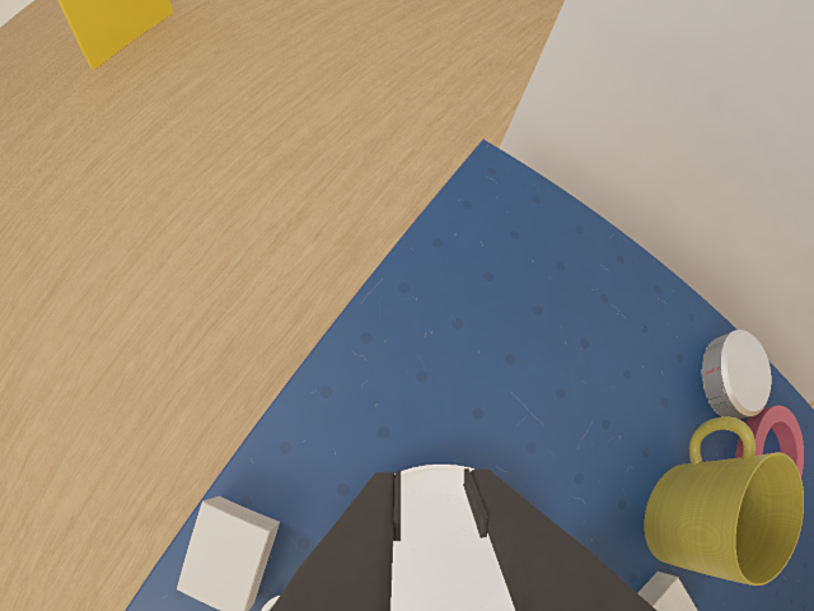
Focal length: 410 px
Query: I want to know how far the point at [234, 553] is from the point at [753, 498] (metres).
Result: 0.400
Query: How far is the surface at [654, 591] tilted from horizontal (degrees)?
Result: 90
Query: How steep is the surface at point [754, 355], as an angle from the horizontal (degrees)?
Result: 0
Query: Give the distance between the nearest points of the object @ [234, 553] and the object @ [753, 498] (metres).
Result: 0.285
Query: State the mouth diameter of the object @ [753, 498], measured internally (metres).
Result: 0.094
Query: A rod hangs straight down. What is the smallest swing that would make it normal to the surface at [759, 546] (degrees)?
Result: 89
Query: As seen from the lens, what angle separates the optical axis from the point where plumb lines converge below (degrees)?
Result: 21
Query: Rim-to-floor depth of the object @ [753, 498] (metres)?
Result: 0.101
